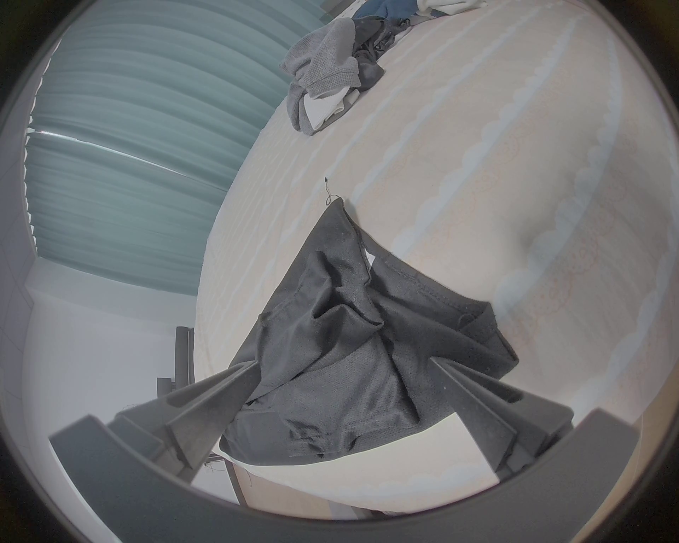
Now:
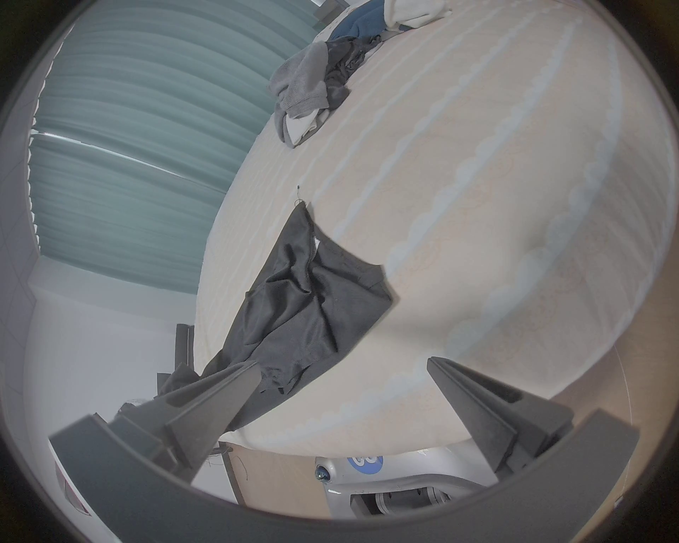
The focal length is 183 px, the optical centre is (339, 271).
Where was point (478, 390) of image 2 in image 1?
on the gripper
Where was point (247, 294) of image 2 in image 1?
[261, 316]
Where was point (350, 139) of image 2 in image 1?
[402, 120]
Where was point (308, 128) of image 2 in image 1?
[334, 111]
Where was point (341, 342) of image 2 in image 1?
[425, 411]
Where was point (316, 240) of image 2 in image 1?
[369, 254]
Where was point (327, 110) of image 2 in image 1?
[357, 90]
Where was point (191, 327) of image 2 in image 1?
[191, 330]
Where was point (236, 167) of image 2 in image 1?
[239, 163]
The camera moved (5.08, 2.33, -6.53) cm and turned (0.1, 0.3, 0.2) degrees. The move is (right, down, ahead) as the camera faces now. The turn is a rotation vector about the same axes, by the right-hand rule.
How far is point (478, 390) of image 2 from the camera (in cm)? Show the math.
In image 1: it moves with the camera, so can't triangulate
Depth by eye ≈ 5.0 cm
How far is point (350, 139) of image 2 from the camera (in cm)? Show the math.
In image 1: (402, 120)
Lens distortion: too large to triangulate
Depth by eye ≈ 22.2 cm
